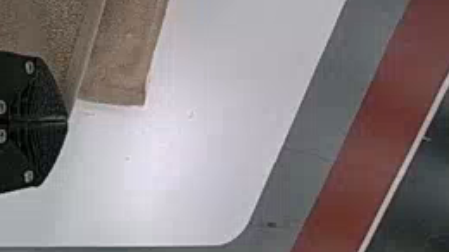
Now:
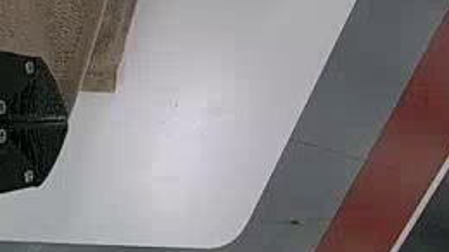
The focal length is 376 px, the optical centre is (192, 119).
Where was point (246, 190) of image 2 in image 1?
[246, 190]
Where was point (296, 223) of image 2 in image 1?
[272, 225]
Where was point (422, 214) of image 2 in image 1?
[387, 210]
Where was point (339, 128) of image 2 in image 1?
[309, 132]
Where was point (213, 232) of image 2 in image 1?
[217, 229]
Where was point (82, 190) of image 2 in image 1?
[109, 196]
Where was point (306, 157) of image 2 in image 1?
[280, 161]
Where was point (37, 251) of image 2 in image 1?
out of view
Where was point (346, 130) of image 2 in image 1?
[315, 133]
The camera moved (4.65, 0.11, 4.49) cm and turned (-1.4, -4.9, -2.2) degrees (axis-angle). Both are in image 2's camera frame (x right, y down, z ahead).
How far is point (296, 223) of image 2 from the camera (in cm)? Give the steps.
In image 1: (272, 225)
Lens distortion: small
Corrected for the turn = (272, 225) rotated by (1.4, 4.9, 2.2) degrees = (302, 221)
Shift in x = 302 - 296 = 6 px, too small to triangulate
Depth ≈ 190.4 cm
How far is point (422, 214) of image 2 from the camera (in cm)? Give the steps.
In image 1: (387, 210)
Lens distortion: small
Corrected for the turn = (387, 210) rotated by (1.4, 4.9, 2.2) degrees = (425, 213)
Shift in x = 425 - 422 = 3 px, too small to triangulate
Depth ≈ 258.8 cm
